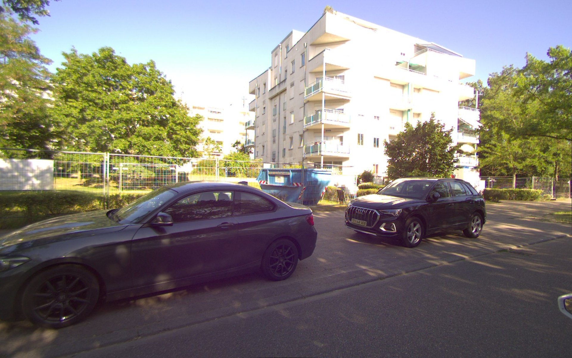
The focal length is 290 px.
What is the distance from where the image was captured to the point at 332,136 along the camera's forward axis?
96.4ft

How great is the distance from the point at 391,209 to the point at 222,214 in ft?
13.8

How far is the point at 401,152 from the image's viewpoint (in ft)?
65.5

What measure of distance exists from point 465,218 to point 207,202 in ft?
22.7

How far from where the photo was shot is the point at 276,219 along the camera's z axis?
4.44 metres

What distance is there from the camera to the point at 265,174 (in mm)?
15351

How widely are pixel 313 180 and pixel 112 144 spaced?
16.4 m

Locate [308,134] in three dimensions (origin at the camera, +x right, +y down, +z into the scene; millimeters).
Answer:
(2075, -4531, 29637)

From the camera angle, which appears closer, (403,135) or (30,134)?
(403,135)

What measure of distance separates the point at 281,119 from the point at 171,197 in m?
33.4

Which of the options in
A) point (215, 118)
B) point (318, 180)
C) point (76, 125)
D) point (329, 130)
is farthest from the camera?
point (215, 118)

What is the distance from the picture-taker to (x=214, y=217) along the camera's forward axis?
3824mm

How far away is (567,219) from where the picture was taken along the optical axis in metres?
12.0

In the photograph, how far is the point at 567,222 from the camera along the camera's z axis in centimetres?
1129

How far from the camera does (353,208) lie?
7.29 m

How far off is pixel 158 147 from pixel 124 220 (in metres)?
20.7

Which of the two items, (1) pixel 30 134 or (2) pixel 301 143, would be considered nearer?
(1) pixel 30 134

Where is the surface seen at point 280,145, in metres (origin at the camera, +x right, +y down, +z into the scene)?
(-0.92, -4.28, 36.33)

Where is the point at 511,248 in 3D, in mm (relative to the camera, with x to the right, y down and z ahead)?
(5375, 1540, 7045)

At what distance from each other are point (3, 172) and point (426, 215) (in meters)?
21.7

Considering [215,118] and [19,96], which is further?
[215,118]

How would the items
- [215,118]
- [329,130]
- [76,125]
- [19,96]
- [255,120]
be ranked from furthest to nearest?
[215,118], [255,120], [329,130], [76,125], [19,96]

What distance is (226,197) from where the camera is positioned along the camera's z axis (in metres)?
4.39
